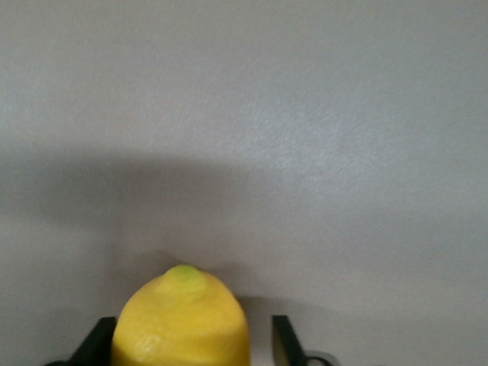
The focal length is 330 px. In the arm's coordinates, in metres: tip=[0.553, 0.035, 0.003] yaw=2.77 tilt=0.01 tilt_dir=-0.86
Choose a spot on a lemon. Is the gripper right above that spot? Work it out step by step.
Lemon: at (180, 344)
Where the gripper would land: (194, 327)
Error right in the picture ≈ -0.003 m
Error up in the picture ≈ 0.013 m, after correcting for the viewing angle (in raw pixels, the point is below the landing spot)
Picture right, in the arm's axes = (cos(yaw), sin(yaw)) = (cos(2.77), sin(2.77)) = (-0.932, 0.363)
Picture up, in the arm's axes = (-sin(yaw), cos(yaw)) = (-0.363, -0.932)
Move = error right × picture right + error up × picture up = -0.003 × (-0.932, 0.363) + 0.013 × (-0.363, -0.932) = (-0.002, -0.013) m
Goal = tip + move = (0.553, 0.035) + (-0.002, -0.013) = (0.551, 0.022) m
Length of the move = √((-0.002)² + (-0.013)²) = 0.013 m
Lined up (within 0.02 m)? 0.013 < 0.02, so yes
